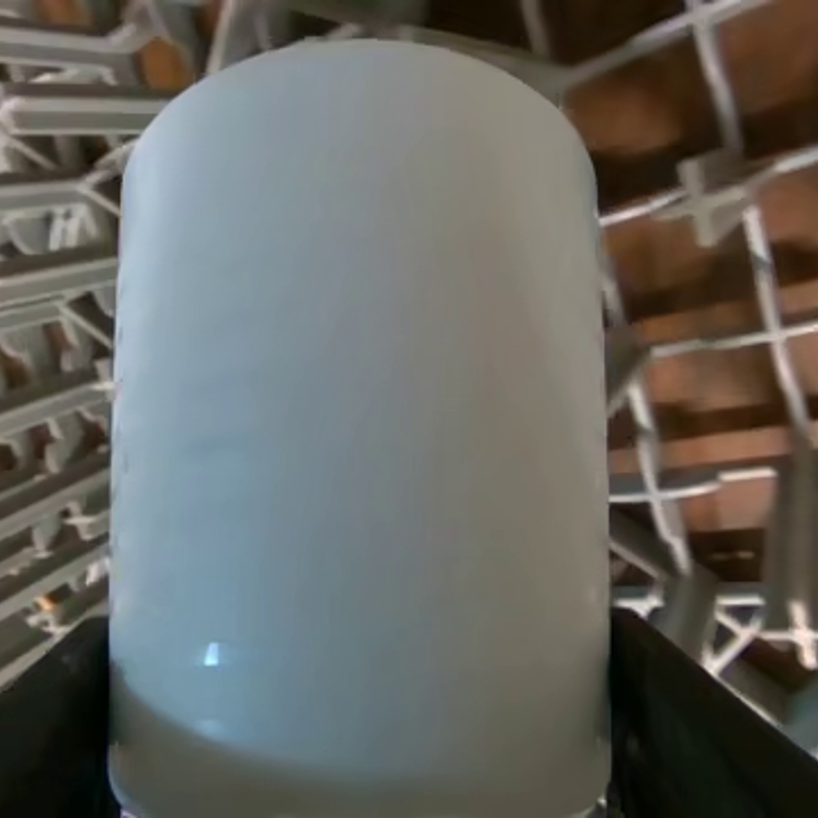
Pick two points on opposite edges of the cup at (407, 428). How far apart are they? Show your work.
True size ≈ 5.9 cm
Opposite edges: (114, 428), (605, 428)
Size in the image = 605 - 114 = 491 px
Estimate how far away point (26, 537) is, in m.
0.395
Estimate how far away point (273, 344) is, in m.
0.076
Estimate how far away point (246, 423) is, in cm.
7.5
